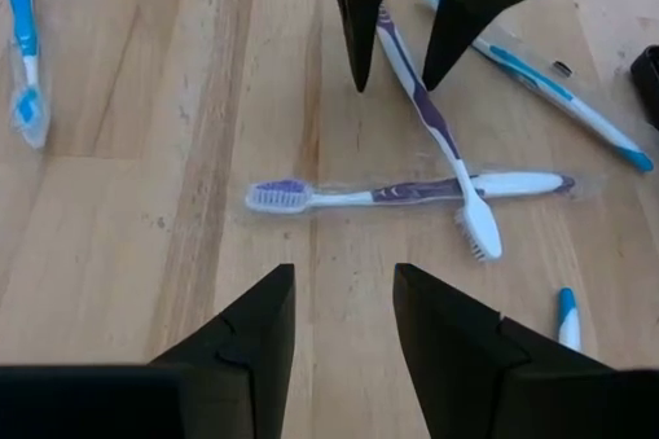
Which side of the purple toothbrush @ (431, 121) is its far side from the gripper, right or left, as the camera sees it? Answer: right
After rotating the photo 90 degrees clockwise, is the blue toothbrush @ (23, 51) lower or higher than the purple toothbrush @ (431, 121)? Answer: higher
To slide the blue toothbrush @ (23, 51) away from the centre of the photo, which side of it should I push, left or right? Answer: right
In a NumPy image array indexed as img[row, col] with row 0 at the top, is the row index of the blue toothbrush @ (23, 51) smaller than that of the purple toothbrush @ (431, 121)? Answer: yes
